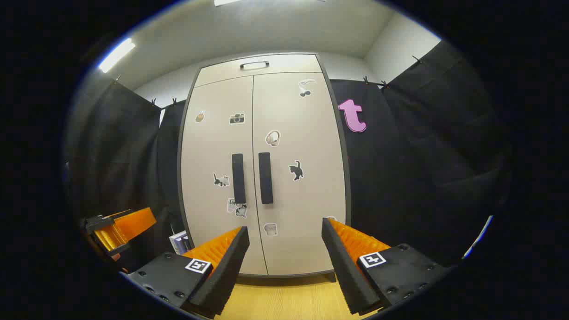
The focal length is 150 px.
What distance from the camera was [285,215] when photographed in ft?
1.292

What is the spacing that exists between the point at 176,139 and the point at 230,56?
168.9cm

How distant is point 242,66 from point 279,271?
880 millimetres

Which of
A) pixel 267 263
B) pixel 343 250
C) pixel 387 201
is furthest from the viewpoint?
pixel 387 201

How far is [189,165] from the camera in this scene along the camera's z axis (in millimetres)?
412

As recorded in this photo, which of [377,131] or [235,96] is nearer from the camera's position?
[235,96]

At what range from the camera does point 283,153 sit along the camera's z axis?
16.30 inches

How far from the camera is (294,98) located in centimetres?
44.0

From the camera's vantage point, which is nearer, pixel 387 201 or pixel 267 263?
pixel 267 263

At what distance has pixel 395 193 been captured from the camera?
83.5 cm

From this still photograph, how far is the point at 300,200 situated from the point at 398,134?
3.430ft

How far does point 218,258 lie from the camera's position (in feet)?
0.247

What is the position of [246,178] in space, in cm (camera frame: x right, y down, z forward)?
(-10.9, 6.0, 40.9)

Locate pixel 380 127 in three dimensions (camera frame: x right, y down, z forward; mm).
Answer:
(726, -280, 926)

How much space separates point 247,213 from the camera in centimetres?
39.8

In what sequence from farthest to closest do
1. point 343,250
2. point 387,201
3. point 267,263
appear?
1. point 387,201
2. point 267,263
3. point 343,250

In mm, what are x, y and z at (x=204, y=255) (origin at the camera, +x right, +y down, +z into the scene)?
(-59, 80, 75)

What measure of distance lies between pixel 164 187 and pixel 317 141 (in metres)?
1.221

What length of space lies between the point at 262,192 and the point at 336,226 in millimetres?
269

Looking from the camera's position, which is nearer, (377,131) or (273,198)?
(273,198)

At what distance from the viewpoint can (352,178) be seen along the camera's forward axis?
91.3cm

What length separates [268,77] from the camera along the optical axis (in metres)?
0.457

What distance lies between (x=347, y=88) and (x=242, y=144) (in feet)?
3.523
